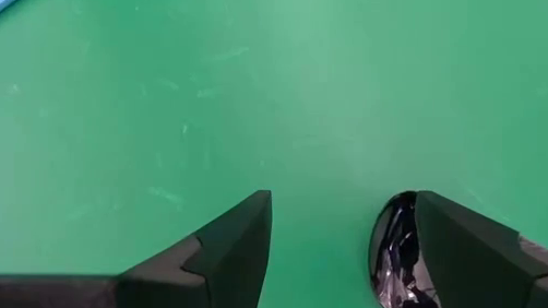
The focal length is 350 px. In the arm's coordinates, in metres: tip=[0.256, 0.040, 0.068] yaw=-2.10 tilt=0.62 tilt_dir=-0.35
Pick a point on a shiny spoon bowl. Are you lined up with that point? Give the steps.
Shiny spoon bowl: pixel (398, 253)
Going straight down, the gripper lands at: (350, 213)
Gap right in the picture ~ 0.021 m
Gap up in the picture ~ -0.019 m
Picture right, in the arm's axes = (cos(yaw), sin(yaw)) = (cos(-2.10), sin(-2.10)) = (-0.505, -0.863)
Picture up, in the arm's axes = (-sin(yaw), cos(yaw)) = (0.863, -0.505)
Move = gap right * picture right + gap up * picture up = 0.021 * (-0.505, -0.863) + (-0.019) * (0.863, -0.505) = (-0.027, -0.009) m
New position = tip + move = (0.256, 0.040) + (-0.027, -0.009) = (0.229, 0.031) m
Distance to move = sqrt((-0.027)**2 + (-0.009)**2) = 0.028 m
Lined up (within 0.02 m)? 0.028 >= 0.02, so no
